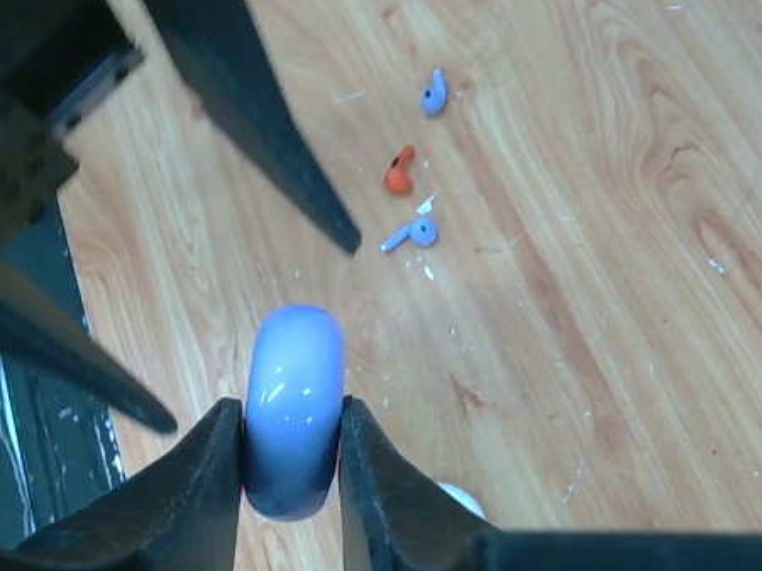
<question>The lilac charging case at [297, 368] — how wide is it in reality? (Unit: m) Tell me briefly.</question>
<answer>The width of the lilac charging case at [297, 368] is 0.019 m.</answer>
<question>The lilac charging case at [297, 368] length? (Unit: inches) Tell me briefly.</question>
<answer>The estimate for the length of the lilac charging case at [297, 368] is 1.8 in.</answer>
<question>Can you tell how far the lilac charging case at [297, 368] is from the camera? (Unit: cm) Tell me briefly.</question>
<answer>The lilac charging case at [297, 368] lies at roughly 13.2 cm from the camera.</answer>
